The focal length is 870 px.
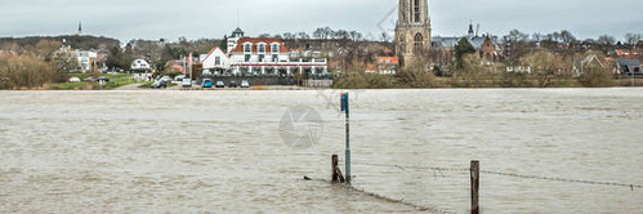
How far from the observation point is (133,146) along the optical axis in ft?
91.9

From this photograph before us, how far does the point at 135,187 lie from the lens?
60.9 feet

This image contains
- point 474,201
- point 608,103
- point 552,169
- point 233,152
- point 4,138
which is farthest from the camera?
point 608,103

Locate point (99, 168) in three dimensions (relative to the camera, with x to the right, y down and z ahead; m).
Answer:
(-5.54, 1.53, 22.02)

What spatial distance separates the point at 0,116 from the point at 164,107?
11.1 m

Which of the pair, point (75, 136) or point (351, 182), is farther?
point (75, 136)

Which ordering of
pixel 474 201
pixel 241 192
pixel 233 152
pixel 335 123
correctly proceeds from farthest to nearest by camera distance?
1. pixel 335 123
2. pixel 233 152
3. pixel 241 192
4. pixel 474 201

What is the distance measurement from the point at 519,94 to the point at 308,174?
56371 millimetres

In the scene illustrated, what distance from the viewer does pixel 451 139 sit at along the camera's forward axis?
29341 millimetres

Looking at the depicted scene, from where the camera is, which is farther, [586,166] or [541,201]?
[586,166]

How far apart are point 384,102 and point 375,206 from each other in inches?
1707

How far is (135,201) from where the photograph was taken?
54.6ft

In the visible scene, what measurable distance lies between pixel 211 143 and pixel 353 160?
7.26 m

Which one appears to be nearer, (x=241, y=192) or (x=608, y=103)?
(x=241, y=192)

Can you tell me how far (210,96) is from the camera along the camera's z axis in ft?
238

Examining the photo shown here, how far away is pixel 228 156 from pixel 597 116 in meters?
24.2

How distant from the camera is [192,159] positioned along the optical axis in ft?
78.4

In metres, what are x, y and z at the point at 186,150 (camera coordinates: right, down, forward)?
(-4.09, 1.30, 26.49)

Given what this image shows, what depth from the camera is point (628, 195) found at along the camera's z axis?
54.6 ft

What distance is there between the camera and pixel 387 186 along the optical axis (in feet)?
59.5

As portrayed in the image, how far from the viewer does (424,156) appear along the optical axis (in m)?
23.9

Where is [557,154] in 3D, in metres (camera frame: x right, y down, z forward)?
(6.76, 1.35, 24.70)

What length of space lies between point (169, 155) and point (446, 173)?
8782 mm
